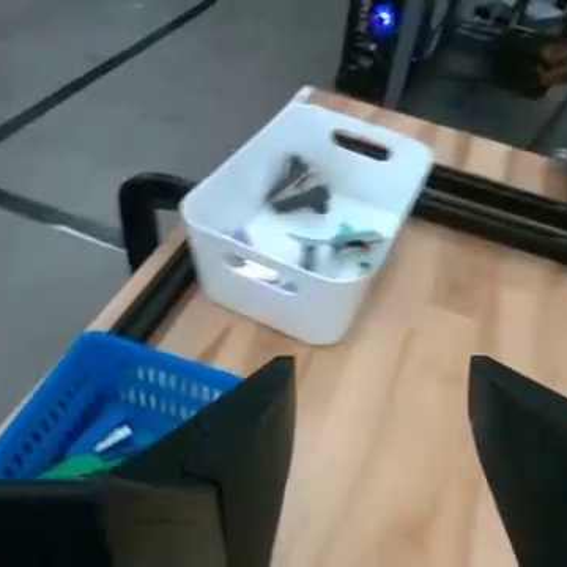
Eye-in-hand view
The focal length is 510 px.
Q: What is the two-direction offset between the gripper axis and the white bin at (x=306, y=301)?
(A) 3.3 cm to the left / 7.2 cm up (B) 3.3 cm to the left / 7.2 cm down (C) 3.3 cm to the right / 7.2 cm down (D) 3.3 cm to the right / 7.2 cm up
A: (B)
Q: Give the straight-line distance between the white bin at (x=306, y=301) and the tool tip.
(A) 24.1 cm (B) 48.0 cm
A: (A)
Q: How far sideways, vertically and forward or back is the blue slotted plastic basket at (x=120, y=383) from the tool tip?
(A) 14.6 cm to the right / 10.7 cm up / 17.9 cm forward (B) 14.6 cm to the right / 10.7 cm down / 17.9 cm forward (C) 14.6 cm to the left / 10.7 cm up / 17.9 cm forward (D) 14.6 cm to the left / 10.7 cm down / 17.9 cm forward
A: (D)
